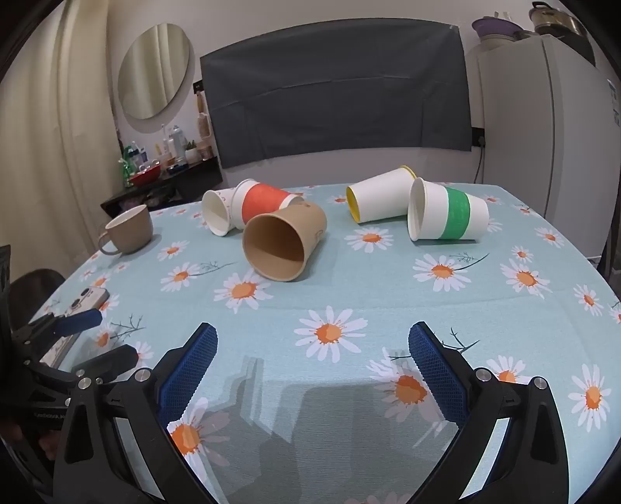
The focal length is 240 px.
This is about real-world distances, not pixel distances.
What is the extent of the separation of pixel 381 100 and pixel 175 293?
37.35 inches

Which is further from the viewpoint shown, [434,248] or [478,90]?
[478,90]

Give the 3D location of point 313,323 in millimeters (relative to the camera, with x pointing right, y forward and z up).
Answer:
(3, 185, -52)

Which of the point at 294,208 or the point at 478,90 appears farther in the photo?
the point at 478,90

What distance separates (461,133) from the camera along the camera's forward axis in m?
0.756

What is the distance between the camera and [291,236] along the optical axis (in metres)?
0.276

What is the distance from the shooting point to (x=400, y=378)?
132mm

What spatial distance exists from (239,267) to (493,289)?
10.76 inches

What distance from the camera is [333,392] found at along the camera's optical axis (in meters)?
0.133

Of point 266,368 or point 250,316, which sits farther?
point 250,316

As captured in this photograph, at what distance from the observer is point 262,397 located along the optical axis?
0.440ft

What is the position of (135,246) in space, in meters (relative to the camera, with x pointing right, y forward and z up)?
(-0.328, 0.363, 0.021)

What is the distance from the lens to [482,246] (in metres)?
0.235

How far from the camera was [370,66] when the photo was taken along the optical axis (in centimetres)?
69.2

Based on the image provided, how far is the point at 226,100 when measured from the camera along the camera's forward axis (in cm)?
85.4

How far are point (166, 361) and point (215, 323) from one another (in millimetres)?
128

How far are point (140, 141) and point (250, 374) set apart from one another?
4.712ft

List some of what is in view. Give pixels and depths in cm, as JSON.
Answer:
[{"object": "plain white cup", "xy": [217, 213], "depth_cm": 34.6}, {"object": "green-banded cup", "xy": [446, 211], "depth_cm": 21.9}, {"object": "brown paper cup", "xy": [283, 242], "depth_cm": 27.0}, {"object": "red-banded cup", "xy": [260, 206], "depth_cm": 30.0}, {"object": "yellow-lined cup", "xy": [382, 202], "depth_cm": 29.2}]
